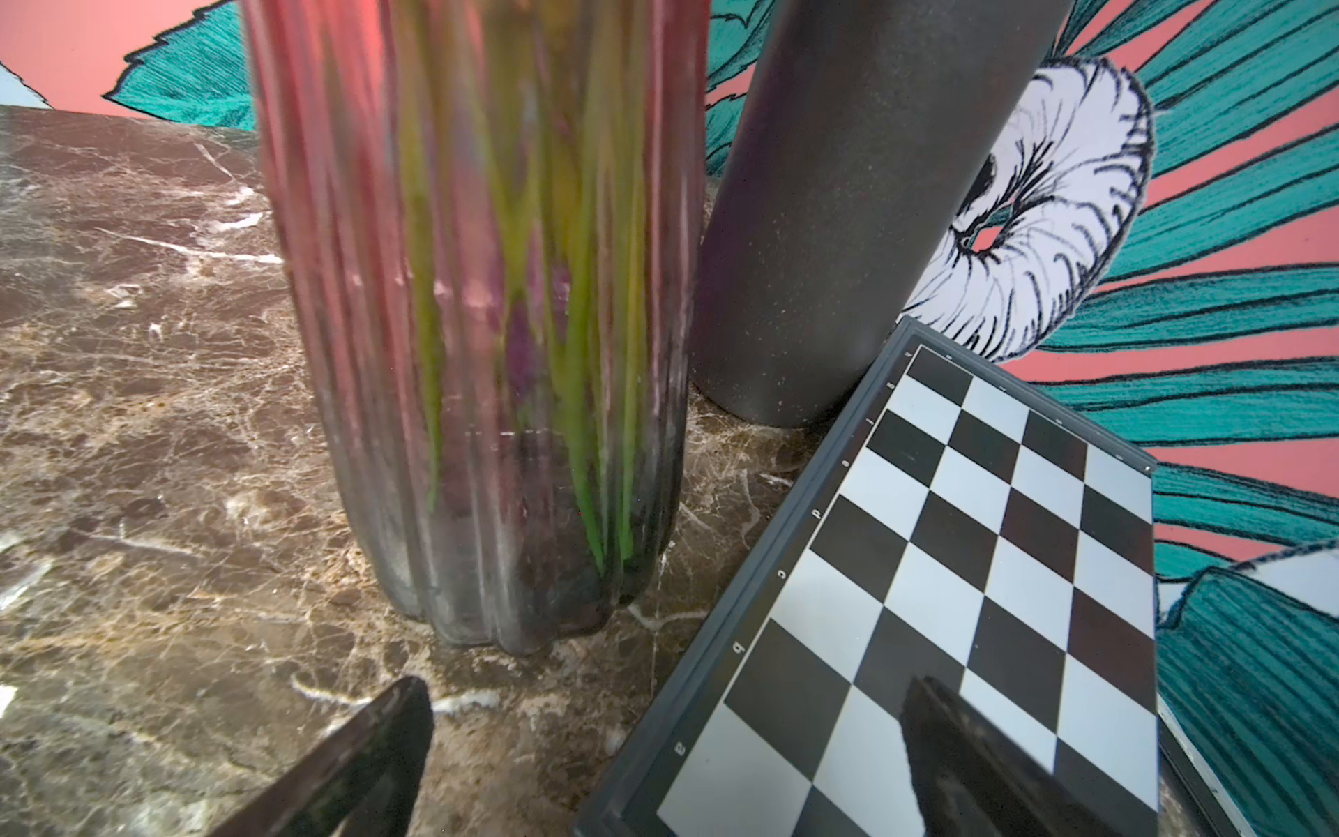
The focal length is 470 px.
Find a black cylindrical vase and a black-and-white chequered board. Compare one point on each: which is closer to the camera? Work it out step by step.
Black cylindrical vase: pixel (886, 88), depth ≈ 13.7 cm
Black-and-white chequered board: pixel (969, 562), depth ≈ 16.6 cm
Comparison: 13.7 < 16.6
Closer to the camera: black cylindrical vase
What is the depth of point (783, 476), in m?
0.221
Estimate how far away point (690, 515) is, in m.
0.200
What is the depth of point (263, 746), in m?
0.132
